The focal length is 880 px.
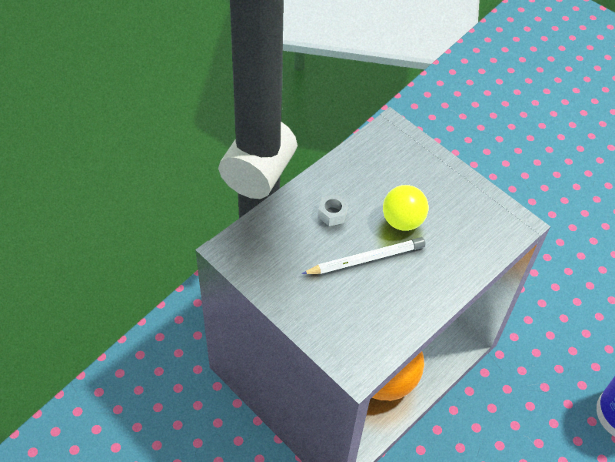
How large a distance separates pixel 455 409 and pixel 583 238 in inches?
12.04

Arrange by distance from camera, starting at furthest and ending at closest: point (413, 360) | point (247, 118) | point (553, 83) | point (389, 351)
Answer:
point (553, 83), point (413, 360), point (247, 118), point (389, 351)

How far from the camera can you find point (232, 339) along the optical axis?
889mm

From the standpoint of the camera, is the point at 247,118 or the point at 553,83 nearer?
the point at 247,118

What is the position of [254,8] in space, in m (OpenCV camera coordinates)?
(-0.046, -0.190, 0.750)

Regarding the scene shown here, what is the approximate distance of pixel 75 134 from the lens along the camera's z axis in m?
2.233

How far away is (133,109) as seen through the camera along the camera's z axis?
2.288 metres

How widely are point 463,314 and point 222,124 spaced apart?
1356 mm

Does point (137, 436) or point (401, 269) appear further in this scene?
point (137, 436)

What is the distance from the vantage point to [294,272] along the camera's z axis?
80.5cm

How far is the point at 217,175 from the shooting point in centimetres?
217.4

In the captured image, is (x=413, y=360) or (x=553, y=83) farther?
(x=553, y=83)

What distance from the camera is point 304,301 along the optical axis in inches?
31.01

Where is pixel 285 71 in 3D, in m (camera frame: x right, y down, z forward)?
(-0.060, -0.434, 2.389)

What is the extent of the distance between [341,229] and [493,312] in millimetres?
244

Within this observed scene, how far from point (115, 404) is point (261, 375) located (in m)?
0.202

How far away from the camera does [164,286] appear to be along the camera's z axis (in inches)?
78.16

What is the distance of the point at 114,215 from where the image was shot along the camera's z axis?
2.093 metres

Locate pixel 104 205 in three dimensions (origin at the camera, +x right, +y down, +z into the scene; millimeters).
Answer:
(-486, -62, 2109)

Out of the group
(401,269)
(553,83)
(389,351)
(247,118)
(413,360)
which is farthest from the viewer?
(553,83)

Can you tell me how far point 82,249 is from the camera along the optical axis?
2034mm

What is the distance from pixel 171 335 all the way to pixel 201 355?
4.6 centimetres

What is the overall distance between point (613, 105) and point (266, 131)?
2.077 feet
